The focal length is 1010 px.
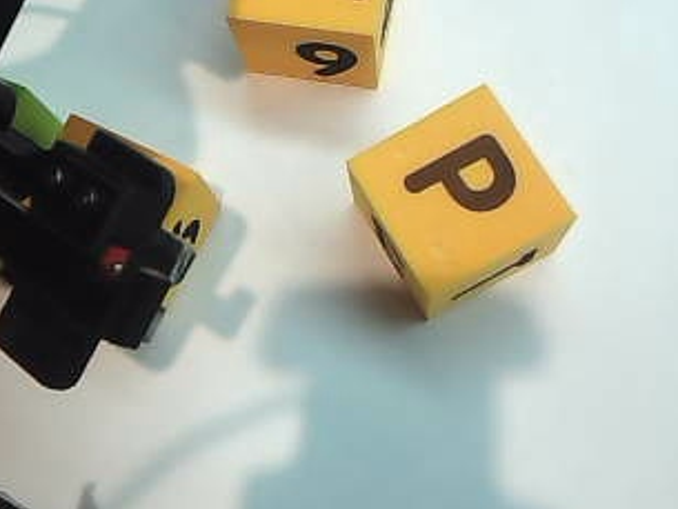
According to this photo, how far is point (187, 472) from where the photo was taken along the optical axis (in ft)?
1.155

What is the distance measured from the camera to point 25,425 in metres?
0.358

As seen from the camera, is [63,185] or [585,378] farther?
[585,378]

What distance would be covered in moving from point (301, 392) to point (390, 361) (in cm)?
3.2

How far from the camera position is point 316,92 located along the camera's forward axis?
376 mm

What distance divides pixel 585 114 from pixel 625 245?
0.048m

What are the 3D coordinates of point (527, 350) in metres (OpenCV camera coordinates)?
(0.062, 0.031, 0.353)

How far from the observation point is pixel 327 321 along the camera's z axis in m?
0.359

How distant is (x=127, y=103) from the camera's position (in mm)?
380

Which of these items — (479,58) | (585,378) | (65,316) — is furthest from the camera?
(479,58)

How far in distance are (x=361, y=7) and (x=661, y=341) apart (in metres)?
0.147

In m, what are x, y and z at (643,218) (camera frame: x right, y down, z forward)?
(0.102, -0.013, 0.359)

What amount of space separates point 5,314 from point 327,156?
0.509ft

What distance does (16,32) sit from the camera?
389 mm

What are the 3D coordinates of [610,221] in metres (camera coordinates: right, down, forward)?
(0.091, -0.012, 0.360)

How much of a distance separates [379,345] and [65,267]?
0.156 metres

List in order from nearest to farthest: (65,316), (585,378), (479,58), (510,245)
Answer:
(65,316), (510,245), (585,378), (479,58)

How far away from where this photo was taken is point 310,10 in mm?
329

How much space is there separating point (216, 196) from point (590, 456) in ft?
0.494

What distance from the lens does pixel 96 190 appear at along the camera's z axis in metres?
0.222

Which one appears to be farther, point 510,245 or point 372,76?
point 372,76

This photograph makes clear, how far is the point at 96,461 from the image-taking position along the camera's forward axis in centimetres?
35.4

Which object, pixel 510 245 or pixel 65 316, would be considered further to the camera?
pixel 510 245
